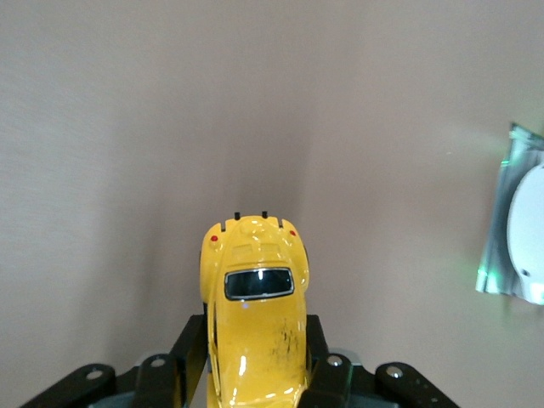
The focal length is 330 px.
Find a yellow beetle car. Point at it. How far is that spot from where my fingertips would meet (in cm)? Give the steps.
Where the fingertips would meet: at (253, 332), depth ≈ 16.4 cm
Yellow beetle car: at (253, 259), depth ≈ 12.7 cm
Forward = object depth - fingertip depth = 12.7 - 16.4 = -3.7 cm
Right of the fingertips ≈ 0.2 cm
Down from the fingertips ≈ -4.2 cm
Straight-line distance = sqrt(forward^2 + right^2 + down^2) = sqrt((-3.7)^2 + 0.2^2 + (-4.2)^2) = 5.6 cm
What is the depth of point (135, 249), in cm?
21.1
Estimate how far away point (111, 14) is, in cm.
19.8
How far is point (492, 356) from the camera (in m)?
0.376
